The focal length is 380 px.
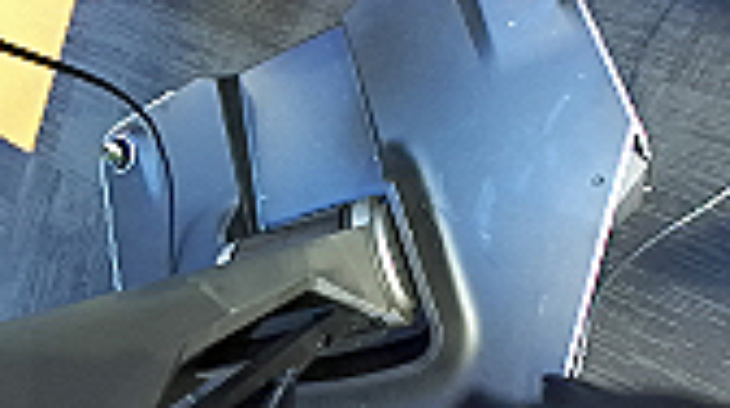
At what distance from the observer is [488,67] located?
1.272 feet

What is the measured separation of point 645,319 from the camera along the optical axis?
1.787 feet

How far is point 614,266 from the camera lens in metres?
0.56

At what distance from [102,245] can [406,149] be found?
0.87 meters

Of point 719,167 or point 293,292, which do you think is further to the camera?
point 719,167

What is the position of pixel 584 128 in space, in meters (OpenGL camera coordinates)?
(0.215, 0.075, -0.354)

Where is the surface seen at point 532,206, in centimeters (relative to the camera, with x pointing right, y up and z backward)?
(17.1, 0.1, -36.4)

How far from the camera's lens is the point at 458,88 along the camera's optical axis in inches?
15.60

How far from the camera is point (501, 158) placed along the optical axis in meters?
0.38

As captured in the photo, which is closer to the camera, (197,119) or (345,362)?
(345,362)

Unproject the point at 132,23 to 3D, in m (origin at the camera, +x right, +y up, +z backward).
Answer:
(-0.520, 0.431, -0.883)

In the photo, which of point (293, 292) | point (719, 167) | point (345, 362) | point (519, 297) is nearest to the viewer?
point (293, 292)

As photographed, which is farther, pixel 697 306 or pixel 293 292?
pixel 697 306

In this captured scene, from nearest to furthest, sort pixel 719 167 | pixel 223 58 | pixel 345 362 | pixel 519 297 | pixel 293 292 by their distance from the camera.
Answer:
pixel 293 292 < pixel 519 297 < pixel 345 362 < pixel 719 167 < pixel 223 58

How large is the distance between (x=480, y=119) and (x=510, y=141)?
0.04 m

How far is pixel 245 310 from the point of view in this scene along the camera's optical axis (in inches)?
7.34

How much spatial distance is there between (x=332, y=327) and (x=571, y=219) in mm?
245

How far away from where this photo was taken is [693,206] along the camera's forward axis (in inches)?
20.59

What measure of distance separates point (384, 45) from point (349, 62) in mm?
71

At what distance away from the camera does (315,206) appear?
466mm

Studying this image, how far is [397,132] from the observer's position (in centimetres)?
41.3

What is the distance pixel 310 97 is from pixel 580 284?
373 millimetres

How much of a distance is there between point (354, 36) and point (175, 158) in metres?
0.29
